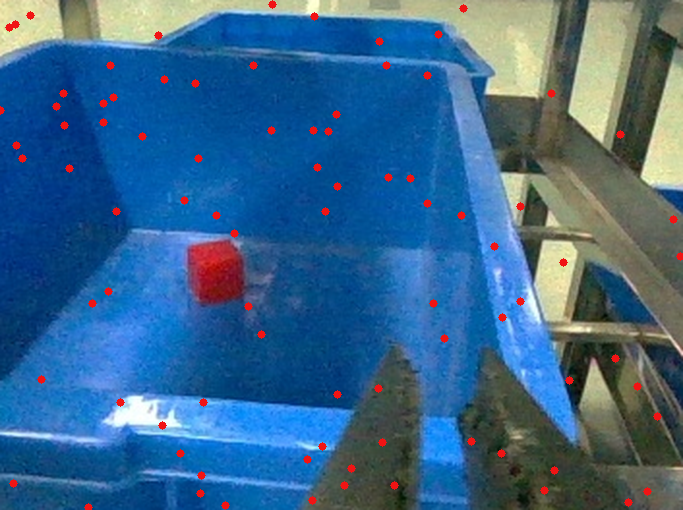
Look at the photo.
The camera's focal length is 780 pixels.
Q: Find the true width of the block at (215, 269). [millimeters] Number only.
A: 42
